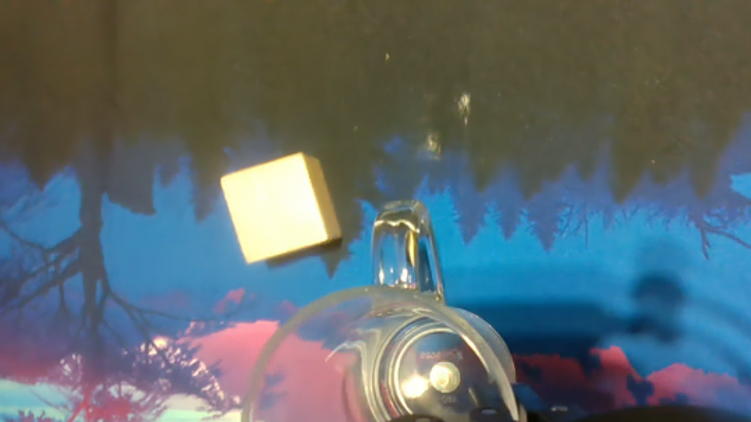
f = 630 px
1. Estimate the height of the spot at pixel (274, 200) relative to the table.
4.7 cm
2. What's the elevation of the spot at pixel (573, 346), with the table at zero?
0.0 cm
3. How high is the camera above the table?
39.0 cm
